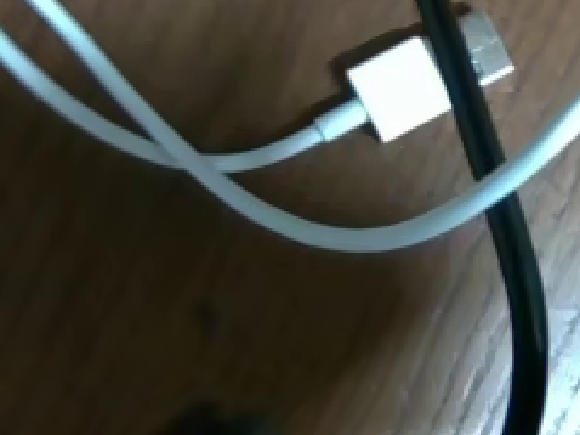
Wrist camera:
depth at the spot at <428, 343> - 13.6 centimetres
the spot at <175, 295> range from camera - 13.7 centimetres
the spot at <566, 190> z distance from camera - 13.3 centimetres
camera range to the spot at <42, 176> - 13.7 centimetres
line length the spot at <91, 419> to the spot at <566, 190> - 8.8 centimetres
the spot at <549, 8> depth value - 13.1 centimetres
the spot at <91, 419> range from camera - 14.0 centimetres
